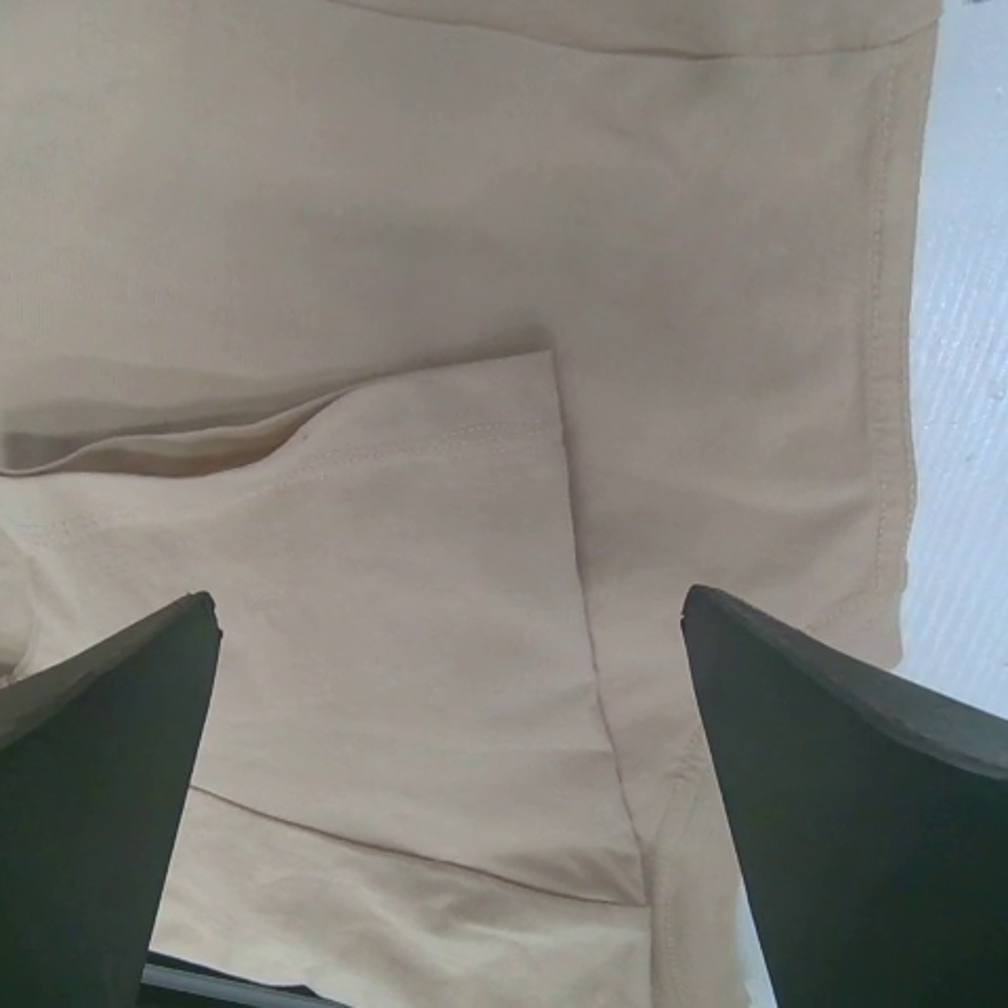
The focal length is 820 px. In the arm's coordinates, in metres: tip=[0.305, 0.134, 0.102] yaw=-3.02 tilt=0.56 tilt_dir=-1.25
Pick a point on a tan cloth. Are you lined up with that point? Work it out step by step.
Tan cloth: at (78, 221)
Spot straight below the gripper: (488, 474)
Offset right in the picture ≈ -0.115 m
Offset up in the picture ≈ 0.068 m
Picture right, in the arm's axes = (cos(yaw), sin(yaw)) = (cos(-3.02), sin(-3.02)) = (-0.993, -0.121)
Picture up, in the arm's axes = (-sin(yaw), cos(yaw)) = (0.121, -0.993)
Move = offset right · picture right + offset up · picture up = -0.115 · (-0.993, -0.121) + 0.068 · (0.121, -0.993) = (0.122, -0.054) m
Goal = tip + move = (0.305, 0.134) + (0.122, -0.054) = (0.427, 0.080) m
Length of the move = √(0.122² + (-0.054)²) = 0.133 m
Lined up (within 0.02 m)? 0.133 ≥ 0.02, so no
